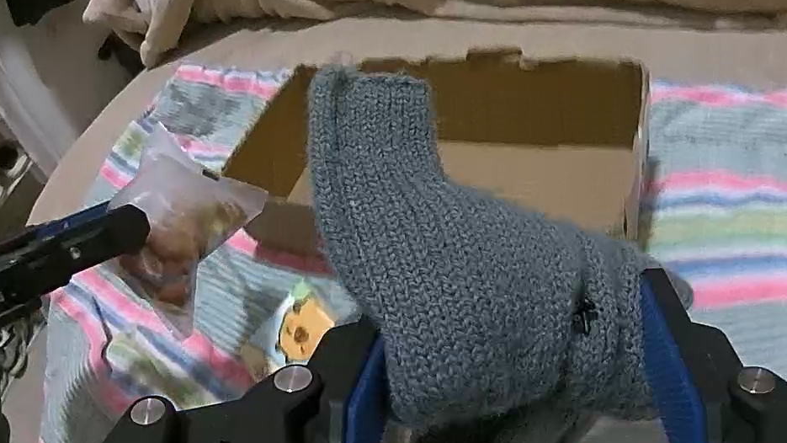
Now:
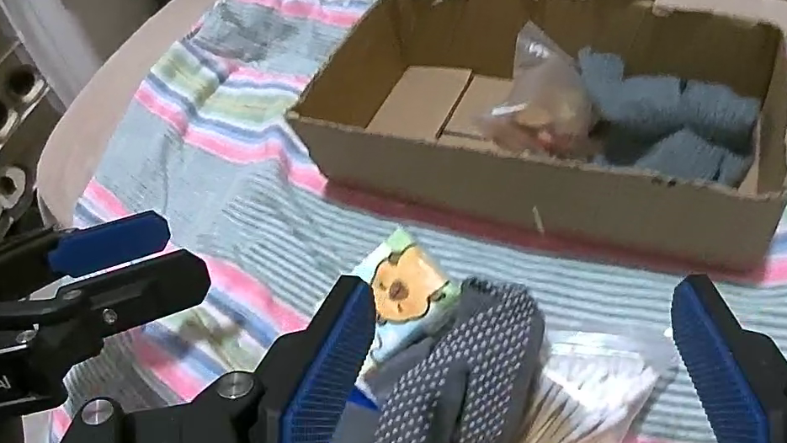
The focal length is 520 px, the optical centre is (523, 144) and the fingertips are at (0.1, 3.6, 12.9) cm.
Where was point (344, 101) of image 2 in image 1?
[266, 171]
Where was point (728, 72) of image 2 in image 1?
[601, 113]
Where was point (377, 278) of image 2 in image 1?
[284, 325]
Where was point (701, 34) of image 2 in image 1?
[570, 80]
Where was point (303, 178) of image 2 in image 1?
[237, 242]
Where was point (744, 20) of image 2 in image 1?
[606, 62]
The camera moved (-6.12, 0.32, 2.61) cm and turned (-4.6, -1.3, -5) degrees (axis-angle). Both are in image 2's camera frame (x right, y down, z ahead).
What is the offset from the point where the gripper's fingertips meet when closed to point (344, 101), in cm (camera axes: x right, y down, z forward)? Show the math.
Same point in image 1: (266, 171)
Lens distortion: too large to triangulate
Estimated depth ~ 31.0 cm
Right of the camera ~ -11.1 cm
Down from the camera ~ -2.7 cm
From the fingertips = (right, down, depth) - fingertips = (-11.1, -2.7, 31.0) - (0.1, 3.6, 12.9) = (-11.2, -6.3, 18.1) cm
Between the fingers? no
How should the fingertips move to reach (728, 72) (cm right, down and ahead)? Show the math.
Same point in image 1: (601, 113)
Lens distortion: too large to triangulate
Estimated depth ~ 28.4 cm
Right of the camera ~ 11.9 cm
Down from the camera ~ -4.2 cm
From the fingertips = (right, down, depth) - fingertips = (11.9, -4.2, 28.4) - (0.1, 3.6, 12.9) = (11.8, -7.8, 15.5) cm
Between the fingers? no
